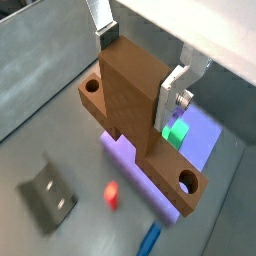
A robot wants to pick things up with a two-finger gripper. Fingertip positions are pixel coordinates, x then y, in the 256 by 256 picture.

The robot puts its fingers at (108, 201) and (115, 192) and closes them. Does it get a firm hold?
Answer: No

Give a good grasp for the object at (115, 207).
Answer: [[101, 200], [122, 192]]

